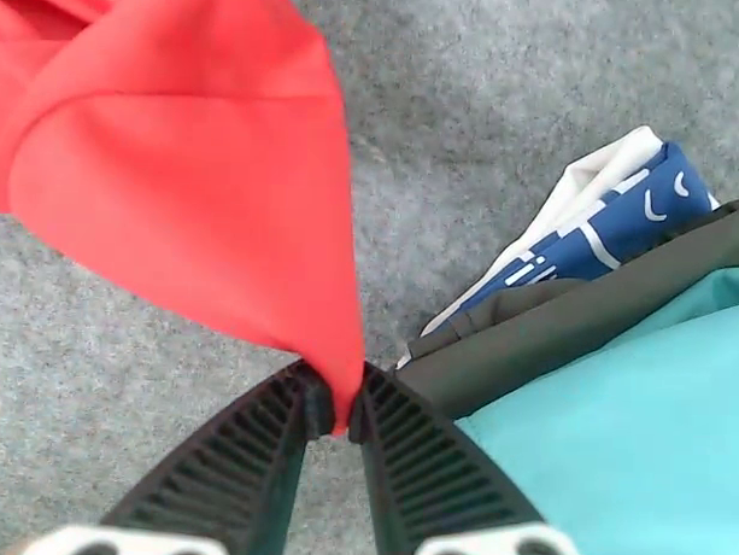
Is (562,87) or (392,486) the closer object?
(392,486)

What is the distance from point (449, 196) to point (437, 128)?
0.03m

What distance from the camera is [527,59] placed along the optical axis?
22.7 centimetres

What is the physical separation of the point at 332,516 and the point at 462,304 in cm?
13.3

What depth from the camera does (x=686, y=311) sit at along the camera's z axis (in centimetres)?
19.9

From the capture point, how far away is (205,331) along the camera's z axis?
0.25 metres

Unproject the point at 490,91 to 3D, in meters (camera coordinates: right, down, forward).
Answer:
(0.051, -0.078, 0.229)

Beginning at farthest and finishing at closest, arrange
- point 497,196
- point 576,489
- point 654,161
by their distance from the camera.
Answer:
point 497,196, point 654,161, point 576,489

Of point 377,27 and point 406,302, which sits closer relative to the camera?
point 377,27

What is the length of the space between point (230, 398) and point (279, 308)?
0.461ft

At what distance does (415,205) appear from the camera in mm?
240

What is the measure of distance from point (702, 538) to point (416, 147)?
0.598 feet

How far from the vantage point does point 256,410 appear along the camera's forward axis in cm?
11.0

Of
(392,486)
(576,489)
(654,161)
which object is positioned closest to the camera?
(392,486)

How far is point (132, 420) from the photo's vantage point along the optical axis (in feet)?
0.83

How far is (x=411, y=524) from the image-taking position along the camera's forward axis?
8.3 centimetres

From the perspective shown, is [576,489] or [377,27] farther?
[377,27]

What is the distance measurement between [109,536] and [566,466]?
15.4cm

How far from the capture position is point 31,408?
0.814ft

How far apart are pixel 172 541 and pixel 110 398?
201 millimetres

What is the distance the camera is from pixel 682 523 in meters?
0.19

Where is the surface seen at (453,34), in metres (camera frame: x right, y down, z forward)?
(0.034, -0.099, 0.223)

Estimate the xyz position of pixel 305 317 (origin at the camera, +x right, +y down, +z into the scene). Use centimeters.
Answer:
(-1.5, 1.0, 13.1)
